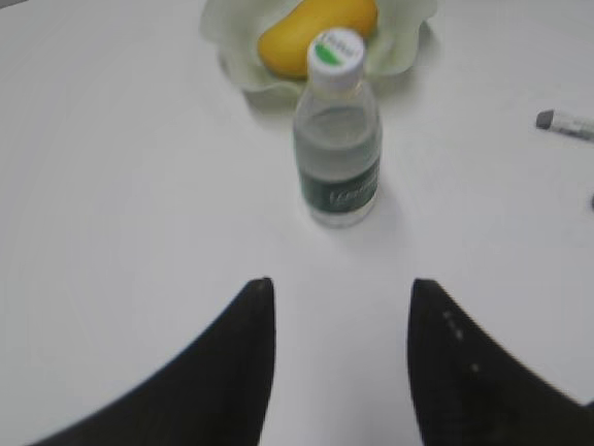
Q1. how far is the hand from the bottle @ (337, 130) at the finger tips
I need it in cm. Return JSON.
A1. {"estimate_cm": 20}

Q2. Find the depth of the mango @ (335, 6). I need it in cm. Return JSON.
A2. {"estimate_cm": 46}

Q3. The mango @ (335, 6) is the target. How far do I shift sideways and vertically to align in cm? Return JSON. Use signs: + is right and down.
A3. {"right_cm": 0, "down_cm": -6}

